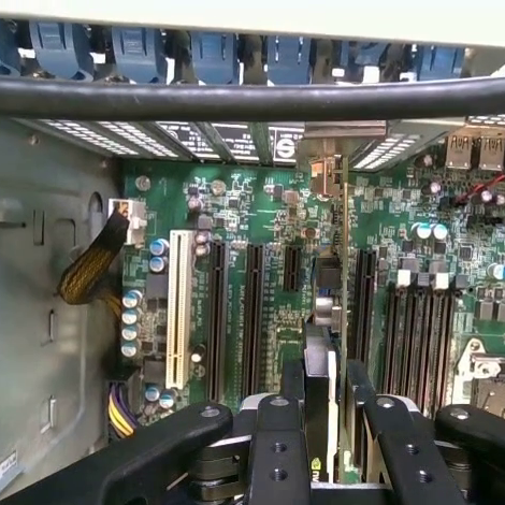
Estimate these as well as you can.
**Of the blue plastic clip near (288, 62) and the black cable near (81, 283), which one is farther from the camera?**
black cable

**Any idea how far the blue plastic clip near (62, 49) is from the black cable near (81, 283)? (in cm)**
9

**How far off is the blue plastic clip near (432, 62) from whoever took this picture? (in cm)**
11

